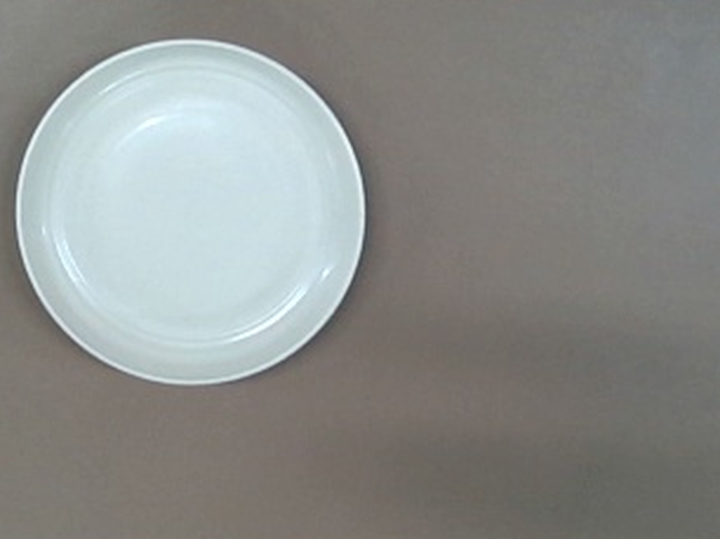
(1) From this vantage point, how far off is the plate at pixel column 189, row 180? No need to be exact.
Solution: 534 millimetres
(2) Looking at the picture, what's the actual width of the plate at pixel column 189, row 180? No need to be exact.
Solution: 197 millimetres
